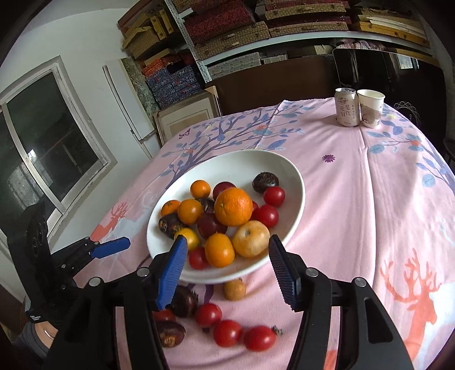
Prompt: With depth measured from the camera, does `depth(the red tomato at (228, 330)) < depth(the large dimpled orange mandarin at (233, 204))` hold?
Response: Yes.

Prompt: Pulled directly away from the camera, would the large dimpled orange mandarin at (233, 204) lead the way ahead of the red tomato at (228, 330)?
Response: Yes.

